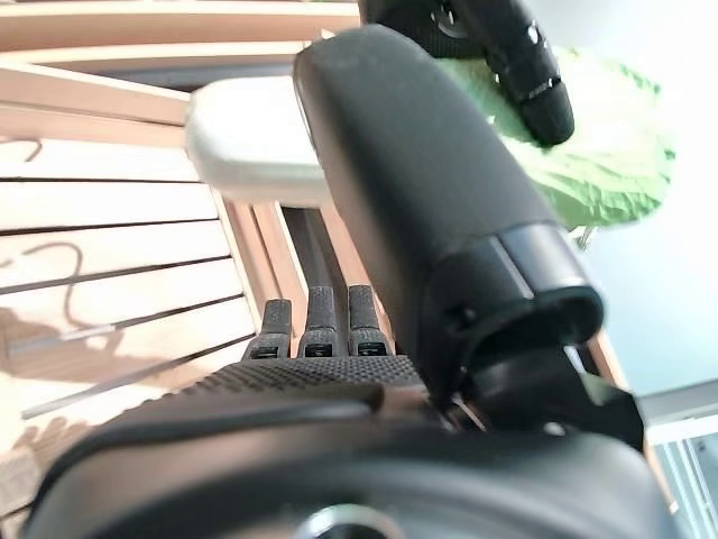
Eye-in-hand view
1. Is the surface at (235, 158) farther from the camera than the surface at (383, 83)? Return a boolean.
True
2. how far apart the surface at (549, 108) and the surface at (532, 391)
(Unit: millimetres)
167 mm.
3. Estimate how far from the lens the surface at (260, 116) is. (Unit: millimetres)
172 mm.
